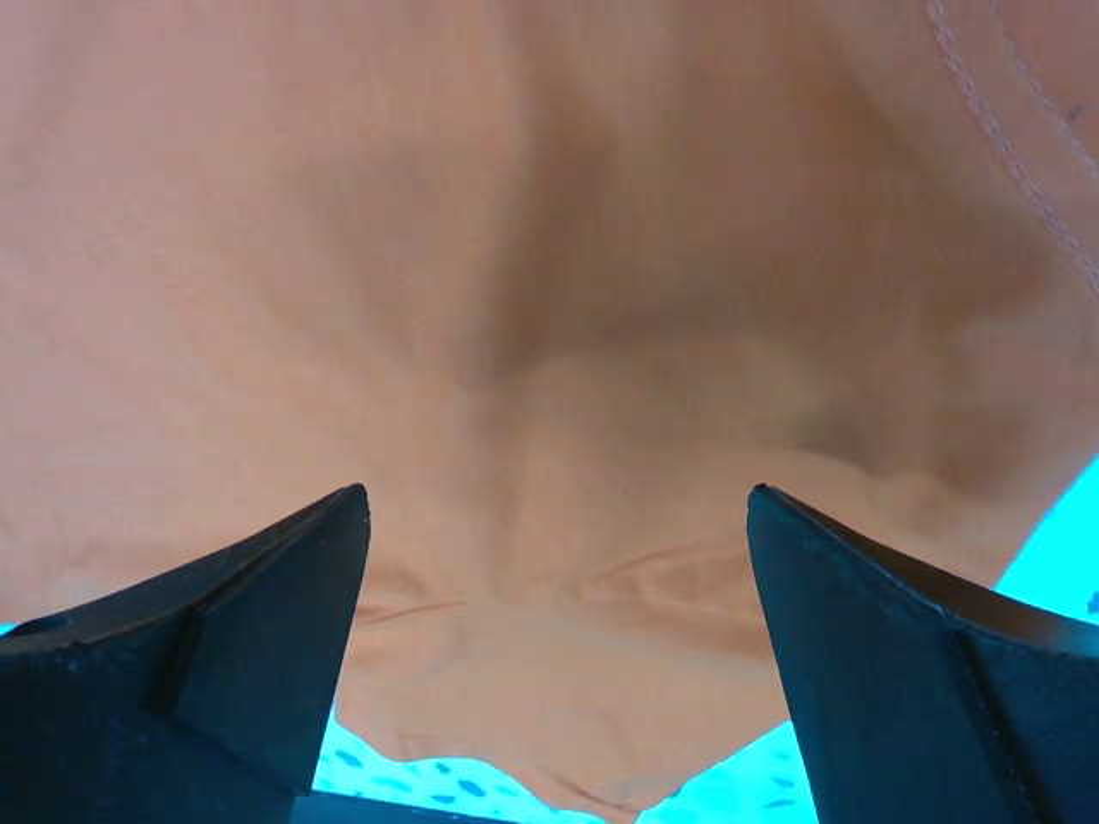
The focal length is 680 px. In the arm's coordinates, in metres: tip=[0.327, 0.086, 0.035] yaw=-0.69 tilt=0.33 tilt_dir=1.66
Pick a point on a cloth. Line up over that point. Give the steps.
Cloth: at (562, 273)
Going straight down, the gripper lands at: (586, 424)
Error right in the image ≈ -0.006 m
Error up in the image ≈ 0.042 m
Image right, in the arm's axes = (cos(yaw), sin(yaw)) = (cos(-0.69), sin(-0.69)) = (0.771, -0.637)
Image up, in the arm's axes = (-sin(yaw), cos(yaw)) = (0.637, 0.771)
Move = error right × image right + error up × image up = -0.006 × (0.771, -0.637) + 0.042 × (0.637, 0.771) = (0.022, 0.036) m
New position = tip + move = (0.327, 0.086) + (0.022, 0.036) = (0.349, 0.122) m
Length of the move = √(0.022² + 0.036²) = 0.042 m
Lined up before moving (within 0.02 m)? 0.042 ≥ 0.02, so no
